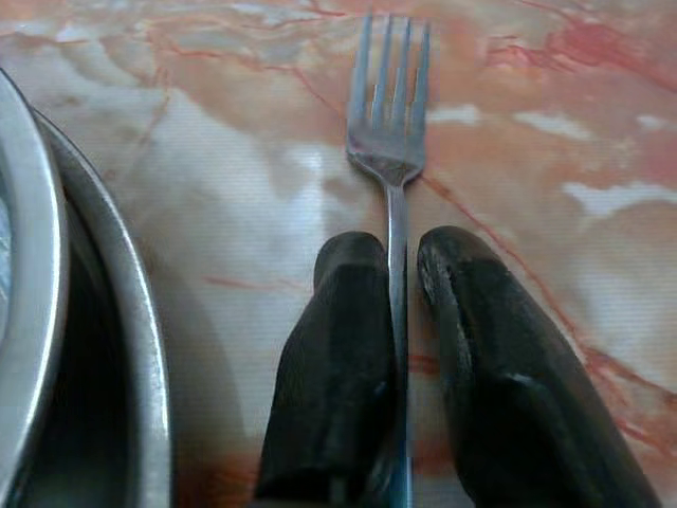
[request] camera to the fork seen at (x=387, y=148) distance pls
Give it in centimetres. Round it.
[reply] approximately 13 centimetres
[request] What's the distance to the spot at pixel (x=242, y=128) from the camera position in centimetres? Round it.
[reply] approximately 13 centimetres
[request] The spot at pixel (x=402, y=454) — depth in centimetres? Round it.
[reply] approximately 8 centimetres
